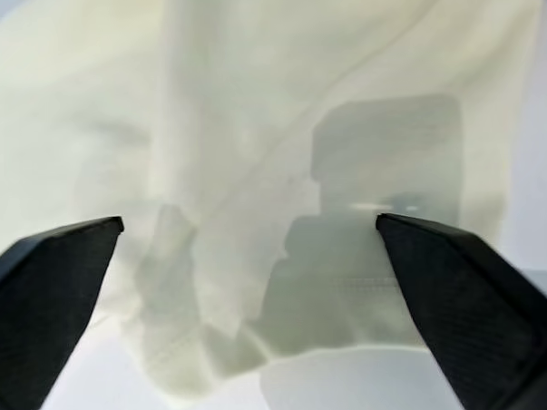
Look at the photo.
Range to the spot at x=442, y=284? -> 0.068 m
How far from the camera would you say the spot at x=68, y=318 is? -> 0.071 m
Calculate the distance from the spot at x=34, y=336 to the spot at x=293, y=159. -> 0.090 m
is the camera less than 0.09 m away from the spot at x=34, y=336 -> Yes
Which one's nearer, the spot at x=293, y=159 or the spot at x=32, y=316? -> The spot at x=32, y=316
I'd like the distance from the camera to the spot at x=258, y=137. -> 0.110 m
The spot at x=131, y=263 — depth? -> 0.107 m
